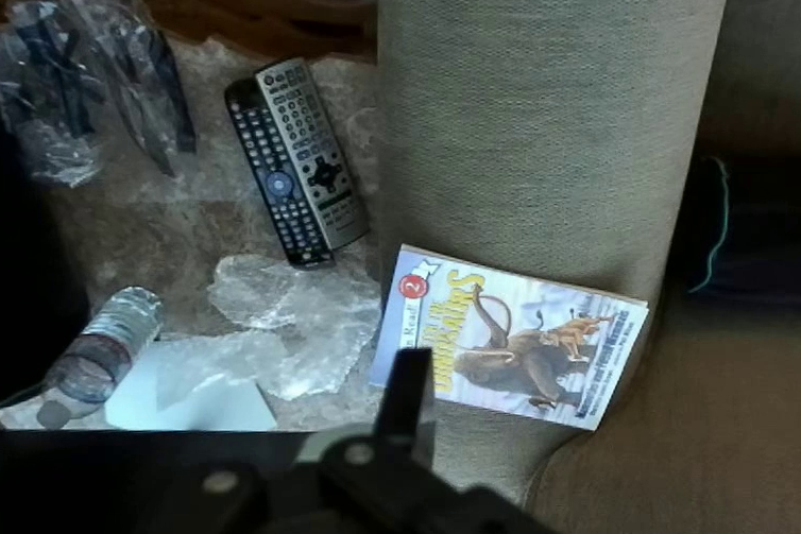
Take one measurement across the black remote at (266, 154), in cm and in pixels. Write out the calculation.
Real size ≈ 20.3 cm
Edges: (236, 82), (314, 267)
Size in pixels = √((314 - 236)² + (267 - 82)²) = 201 px
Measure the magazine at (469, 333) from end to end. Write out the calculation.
Real size ≈ 23.5 cm
Edges: (385, 314), (623, 369)
Size in pixels = √((623 - 385)² + (369 - 314)²) = 244 px
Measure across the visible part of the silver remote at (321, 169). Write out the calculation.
Real size ≈ 19.3 cm
Edges: (277, 63), (351, 241)
Size in pixels = √((351 - 277)² + (241 - 63)²) = 193 px
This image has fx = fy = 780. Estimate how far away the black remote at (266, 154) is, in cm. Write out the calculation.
Distance = focal length · real size / size in pixels = 780 · 20.3 / 201 = 78.8 cm
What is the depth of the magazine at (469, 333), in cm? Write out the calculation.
Distance = focal length · real size / size in pixels = 780 · 23.5 / 244 = 75.1 cm
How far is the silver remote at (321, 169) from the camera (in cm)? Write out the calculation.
Distance = focal length · real size / size in pixels = 780 · 19.3 / 193 = 78.0 cm
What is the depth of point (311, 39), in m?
0.768
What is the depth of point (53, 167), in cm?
78.1
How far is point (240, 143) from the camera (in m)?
0.795
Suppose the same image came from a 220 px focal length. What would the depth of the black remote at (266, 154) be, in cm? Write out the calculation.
Distance = focal length · real size / size in pixels = 220 · 20.3 / 201 = 22.2 cm
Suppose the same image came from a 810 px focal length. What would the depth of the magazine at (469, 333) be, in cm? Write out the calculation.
Distance = focal length · real size / size in pixels = 810 · 23.5 / 244 = 78.0 cm
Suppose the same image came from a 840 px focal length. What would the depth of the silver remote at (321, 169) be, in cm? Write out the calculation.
Distance = focal length · real size / size in pixels = 840 · 19.3 / 193 = 84.0 cm
